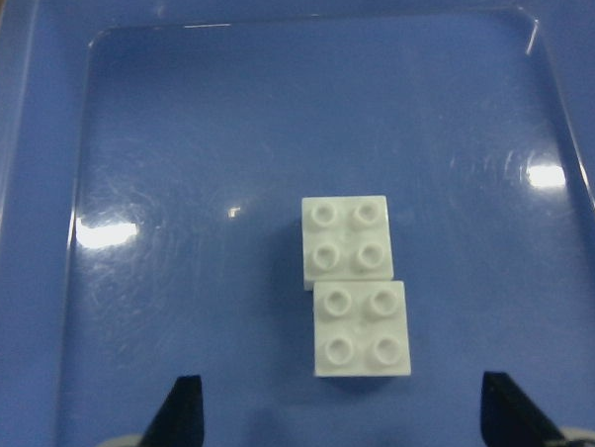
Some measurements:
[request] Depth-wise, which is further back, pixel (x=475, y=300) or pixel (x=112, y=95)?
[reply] pixel (x=112, y=95)
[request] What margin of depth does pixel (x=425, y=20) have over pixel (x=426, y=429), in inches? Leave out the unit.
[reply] 2.3
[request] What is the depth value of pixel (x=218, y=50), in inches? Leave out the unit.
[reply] 8.5
